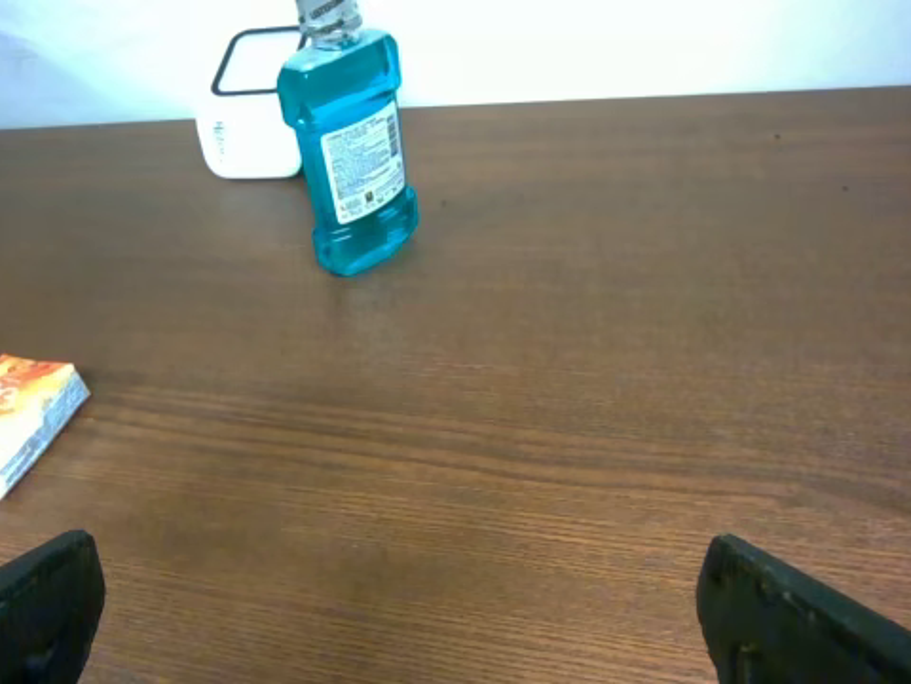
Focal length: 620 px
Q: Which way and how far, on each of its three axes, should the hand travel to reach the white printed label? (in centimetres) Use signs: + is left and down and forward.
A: 2.3, -2.3, 30.2
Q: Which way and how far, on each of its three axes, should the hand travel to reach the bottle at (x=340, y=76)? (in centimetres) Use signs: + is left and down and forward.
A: 3.2, -6.2, 28.7
